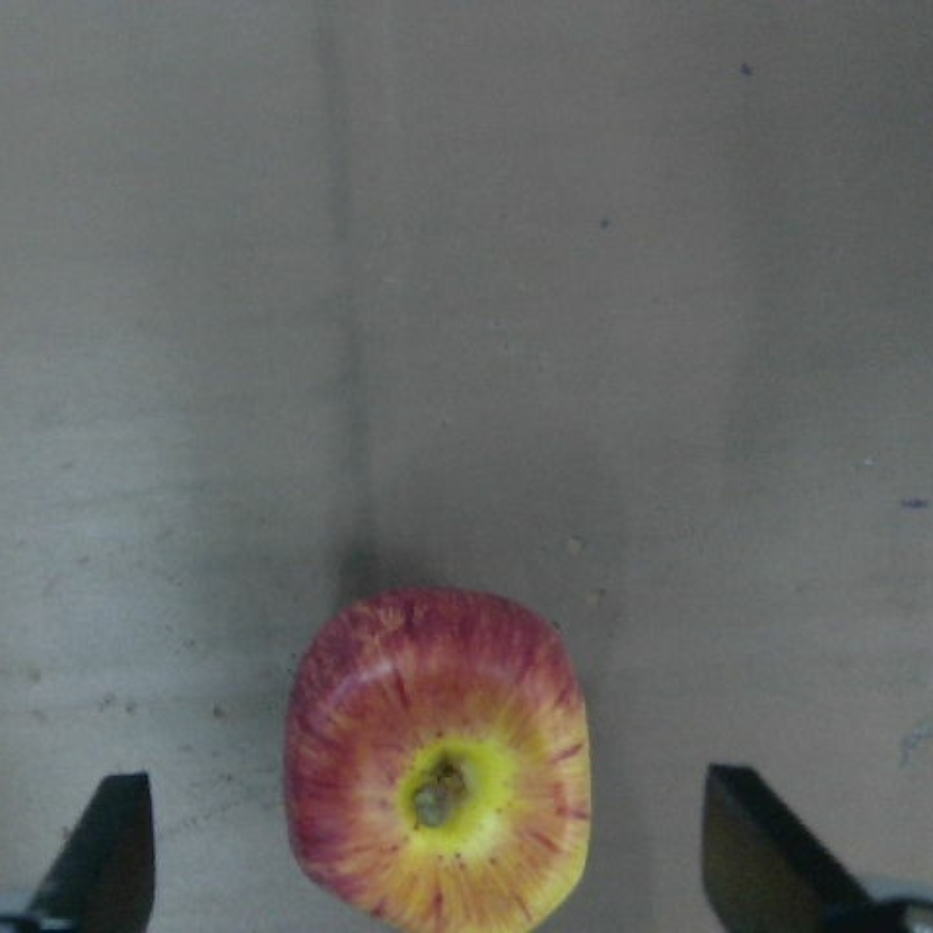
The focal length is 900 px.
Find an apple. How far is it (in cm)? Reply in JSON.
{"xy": [436, 759], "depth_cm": 17.4}
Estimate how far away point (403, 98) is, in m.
0.216
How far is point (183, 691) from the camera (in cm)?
23.2
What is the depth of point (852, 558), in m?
0.223
